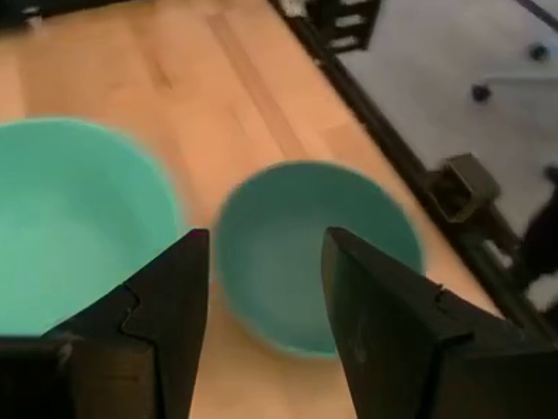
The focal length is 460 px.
The left/right displacement of the teal bowl at <33, 213> relative to the tool tip is 143 mm to the left.
From the lens, the teal bowl at <33, 213> is about 314 mm away.
